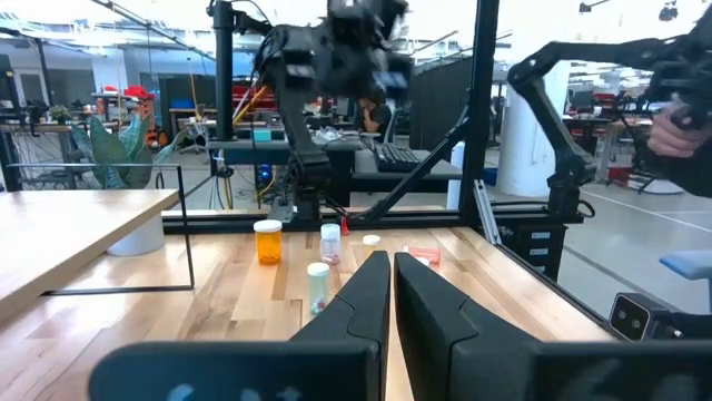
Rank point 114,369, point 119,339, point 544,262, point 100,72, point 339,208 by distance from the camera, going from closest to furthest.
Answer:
point 114,369 → point 119,339 → point 339,208 → point 544,262 → point 100,72

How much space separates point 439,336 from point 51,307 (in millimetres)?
479

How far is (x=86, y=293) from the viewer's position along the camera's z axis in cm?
40.8

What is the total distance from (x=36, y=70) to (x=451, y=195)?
4.13m

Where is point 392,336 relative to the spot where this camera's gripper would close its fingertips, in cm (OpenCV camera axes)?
(2.2, 11.0, 24.0)

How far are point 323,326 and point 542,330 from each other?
0.37m

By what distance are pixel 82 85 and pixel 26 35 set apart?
0.54 metres

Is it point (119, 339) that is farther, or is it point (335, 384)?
point (119, 339)

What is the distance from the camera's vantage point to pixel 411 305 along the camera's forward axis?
79mm

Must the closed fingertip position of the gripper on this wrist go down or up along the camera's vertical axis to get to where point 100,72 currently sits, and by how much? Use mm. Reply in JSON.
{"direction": "up", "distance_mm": 1227}

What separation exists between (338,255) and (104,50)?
389.1 cm

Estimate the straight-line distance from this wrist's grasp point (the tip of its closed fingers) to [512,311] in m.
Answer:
0.33

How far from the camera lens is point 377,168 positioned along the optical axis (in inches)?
29.81

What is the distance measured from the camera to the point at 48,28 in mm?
3142

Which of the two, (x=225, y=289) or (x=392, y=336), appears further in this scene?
(x=225, y=289)

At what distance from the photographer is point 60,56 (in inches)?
126.54

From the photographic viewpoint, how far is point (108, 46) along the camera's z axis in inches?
128.12

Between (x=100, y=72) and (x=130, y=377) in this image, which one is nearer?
(x=130, y=377)

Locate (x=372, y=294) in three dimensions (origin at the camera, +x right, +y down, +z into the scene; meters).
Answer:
(0.003, 0.019, 0.075)

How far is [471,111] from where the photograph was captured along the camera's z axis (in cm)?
69.2

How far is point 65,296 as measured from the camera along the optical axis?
1.323 feet

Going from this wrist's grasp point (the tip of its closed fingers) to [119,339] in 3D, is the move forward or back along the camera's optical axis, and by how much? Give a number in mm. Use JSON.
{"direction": "forward", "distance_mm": 230}

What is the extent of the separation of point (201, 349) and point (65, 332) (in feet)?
1.41

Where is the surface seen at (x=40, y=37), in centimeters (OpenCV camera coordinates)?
(-281.0, -146.5, 314.7)

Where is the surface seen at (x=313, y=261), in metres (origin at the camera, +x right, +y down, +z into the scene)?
(-0.062, 0.078, 0.488)

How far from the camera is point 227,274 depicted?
45.2 cm

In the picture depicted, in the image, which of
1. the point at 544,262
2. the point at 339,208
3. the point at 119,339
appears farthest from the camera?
the point at 544,262
